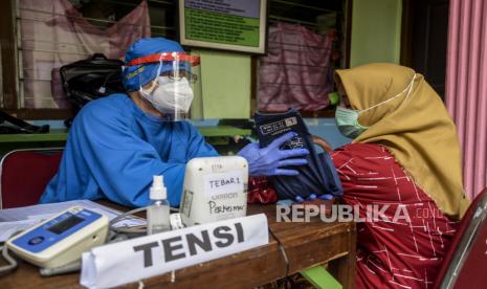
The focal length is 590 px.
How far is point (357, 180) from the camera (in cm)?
150.9
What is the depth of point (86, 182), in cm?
168.2
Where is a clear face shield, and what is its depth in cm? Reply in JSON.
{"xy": [169, 82], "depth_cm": 170.1}
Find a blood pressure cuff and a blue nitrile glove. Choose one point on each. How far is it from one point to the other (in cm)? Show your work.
Blood pressure cuff: at (309, 172), depth ~ 144.0 cm
Blue nitrile glove: at (273, 157), depth ~ 142.6 cm
Offset in the image plane ~ 9.4 cm
Depth offset = 144.0 - 142.6 = 1.4 cm
Distance = sqrt(offset in the image plane**2 + depth offset**2) = sqrt(9.4**2 + 1.4**2) = 9.5 cm
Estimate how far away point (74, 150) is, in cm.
168.1
